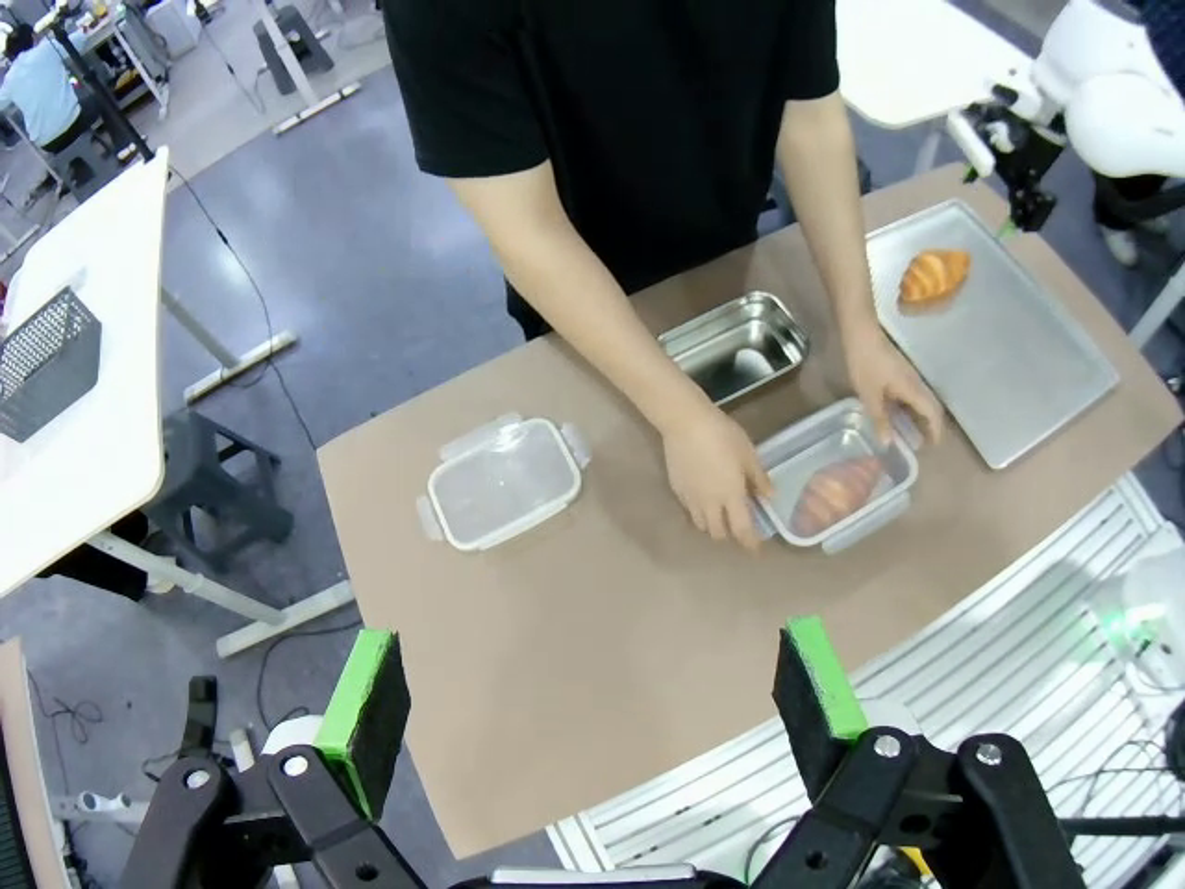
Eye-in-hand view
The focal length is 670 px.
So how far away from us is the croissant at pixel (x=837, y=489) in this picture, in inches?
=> Seen from the camera, the croissant at pixel (x=837, y=489) lies at a depth of 29.2 inches.
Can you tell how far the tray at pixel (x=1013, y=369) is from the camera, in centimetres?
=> The tray at pixel (x=1013, y=369) appears at a camera distance of 82.0 centimetres.
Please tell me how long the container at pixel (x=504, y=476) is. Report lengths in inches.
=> The physical length of the container at pixel (x=504, y=476) comes to roughly 9.1 inches.
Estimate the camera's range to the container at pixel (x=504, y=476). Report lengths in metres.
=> In camera coordinates, the container at pixel (x=504, y=476) has a depth of 0.862 metres.
